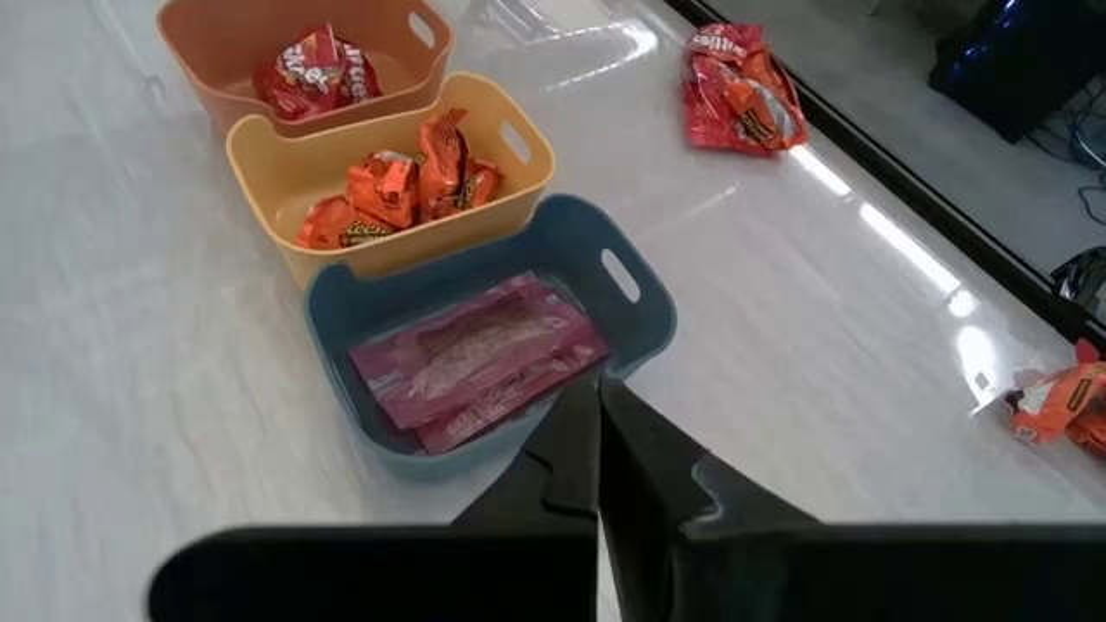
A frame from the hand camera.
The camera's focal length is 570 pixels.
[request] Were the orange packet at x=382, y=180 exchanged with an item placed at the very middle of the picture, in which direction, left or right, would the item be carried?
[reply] left
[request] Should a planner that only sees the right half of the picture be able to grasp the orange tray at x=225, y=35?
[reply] no
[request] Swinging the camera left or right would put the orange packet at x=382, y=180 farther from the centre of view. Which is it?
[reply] right
